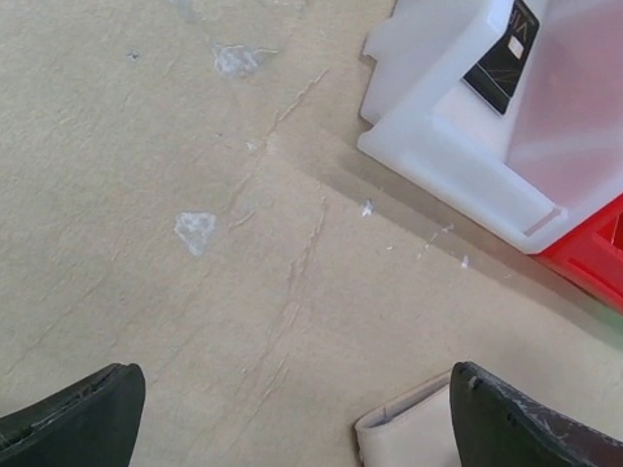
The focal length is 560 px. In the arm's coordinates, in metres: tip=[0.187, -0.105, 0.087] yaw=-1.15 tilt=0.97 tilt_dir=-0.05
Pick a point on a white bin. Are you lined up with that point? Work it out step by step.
White bin: pixel (534, 165)
Where the gripper would land if it went straight down: (186, 344)
Offset right in the image ~ 0.179 m
Offset up in the image ~ 0.086 m
Image right, in the arm's axes = (cos(yaw), sin(yaw)) = (cos(-1.15), sin(-1.15)) = (0.408, -0.913)
Image up, in the arm's axes = (-sin(yaw), cos(yaw)) = (0.913, 0.408)
Move = offset right * image right + offset up * image up = 0.179 * (0.408, -0.913) + 0.086 * (0.913, 0.408) = (0.152, -0.128) m
Goal = tip + move = (0.187, -0.105) + (0.152, -0.128) = (0.339, -0.233) m
Distance to move = sqrt(0.152**2 + (-0.128)**2) = 0.199 m
Lined up (within 0.02 m)? 0.199 >= 0.02, so no
